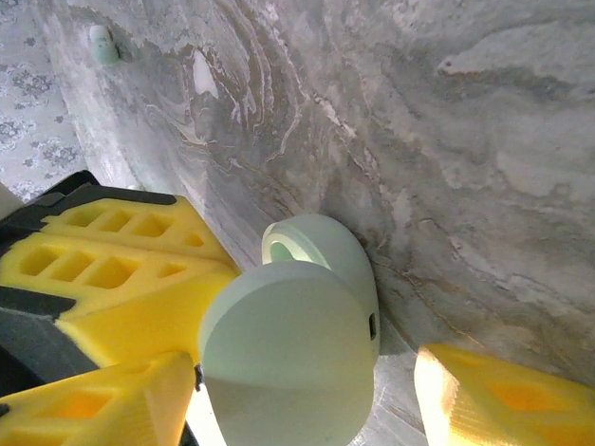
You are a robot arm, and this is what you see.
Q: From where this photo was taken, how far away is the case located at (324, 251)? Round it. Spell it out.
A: ten centimetres
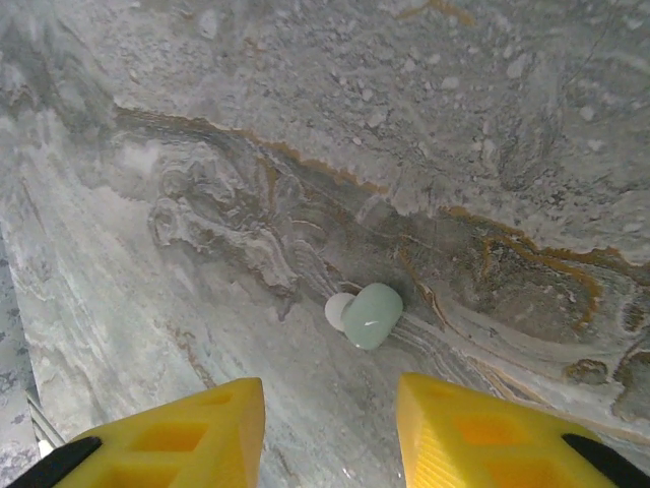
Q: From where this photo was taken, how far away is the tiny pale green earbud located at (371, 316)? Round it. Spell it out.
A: twelve centimetres
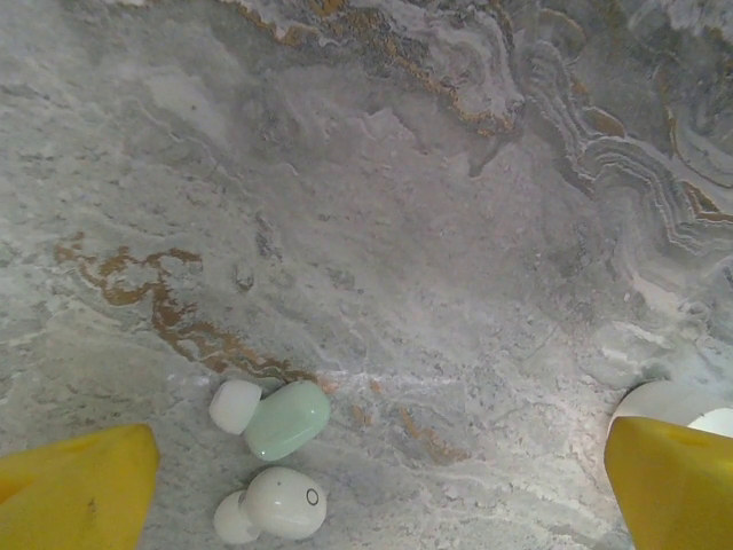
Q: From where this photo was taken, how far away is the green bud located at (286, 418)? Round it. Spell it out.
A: ten centimetres
